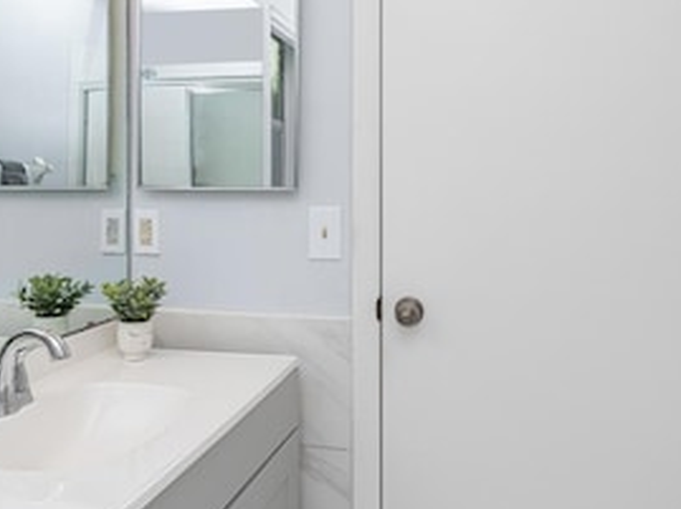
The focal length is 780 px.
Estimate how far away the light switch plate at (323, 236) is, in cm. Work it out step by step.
Opposite edges: (326, 205), (325, 260)
Real span: about 13.2 cm
Span in pixels = sqrt((326 - 325)^2 + (260 - 205)^2) = 55 px
Depth = focal length * real span / span in pixels = 780 * 13.2 / 55 = 187.2 cm
